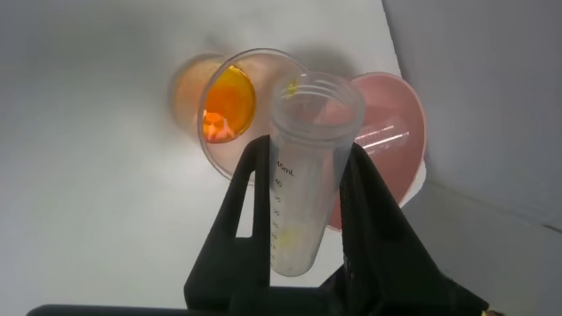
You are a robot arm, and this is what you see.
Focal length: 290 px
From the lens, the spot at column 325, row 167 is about 0.107 metres away.
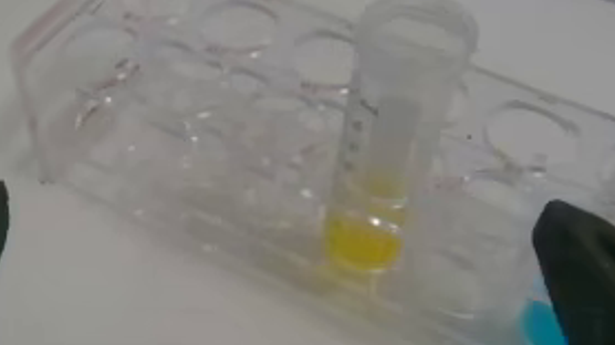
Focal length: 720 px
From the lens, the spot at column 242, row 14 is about 0.388 metres away.
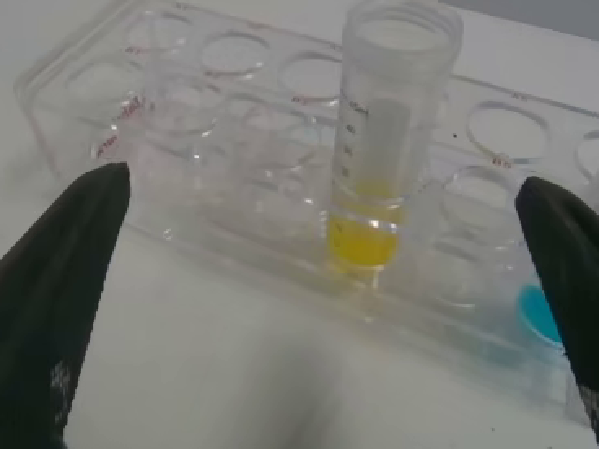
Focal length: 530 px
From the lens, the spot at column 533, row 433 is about 0.197 metres away.
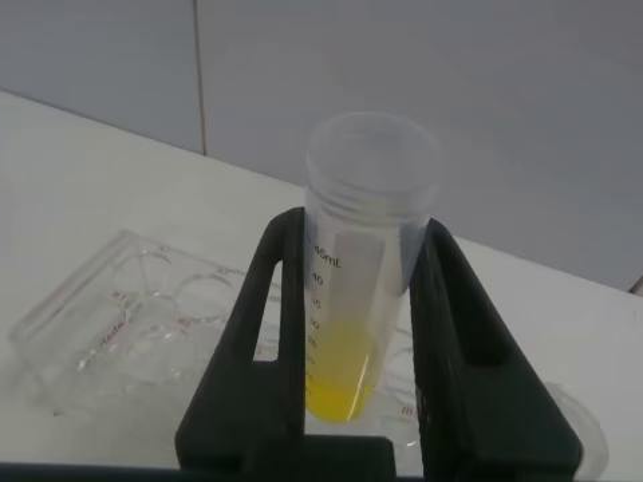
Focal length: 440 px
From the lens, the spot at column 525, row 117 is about 0.302 metres away.
